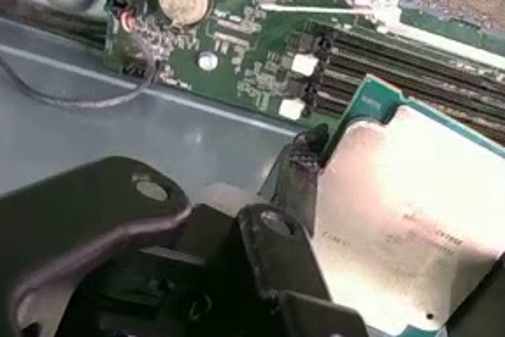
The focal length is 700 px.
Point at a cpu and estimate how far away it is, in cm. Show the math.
Position in the image: (433, 186)
Opposite edges: (321, 171), (490, 267)
Apparent span = √((490 - 321)² + (267 - 171)²) = 194 px
True span ≈ 4.3 cm
Depth = focal length · true span / apparent span = 700 · 4.3 / 194 = 15.5 cm
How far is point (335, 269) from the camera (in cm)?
15.2
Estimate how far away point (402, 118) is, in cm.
14.1
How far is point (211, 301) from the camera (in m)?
0.11
